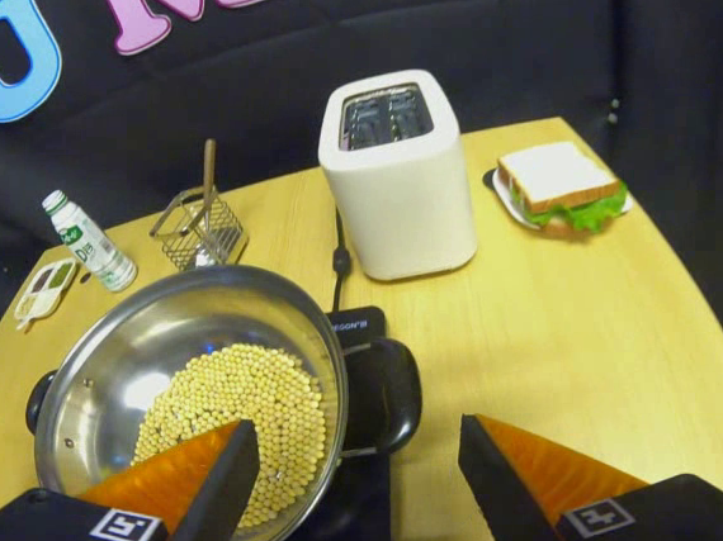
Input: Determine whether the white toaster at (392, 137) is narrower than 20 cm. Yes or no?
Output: Yes
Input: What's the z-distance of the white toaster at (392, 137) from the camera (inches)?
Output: Around 13.4 in
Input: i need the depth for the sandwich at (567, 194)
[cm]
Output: Around 35.7 cm
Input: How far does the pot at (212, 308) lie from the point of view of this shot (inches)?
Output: Around 11.5 in
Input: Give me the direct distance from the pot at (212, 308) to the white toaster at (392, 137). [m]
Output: Around 0.220 m
